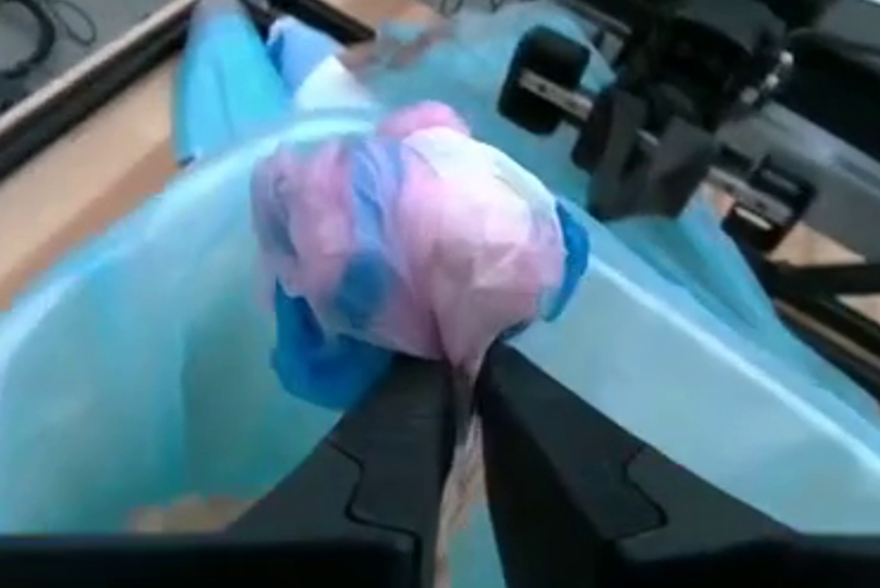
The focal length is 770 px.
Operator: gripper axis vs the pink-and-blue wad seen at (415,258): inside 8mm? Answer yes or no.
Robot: no
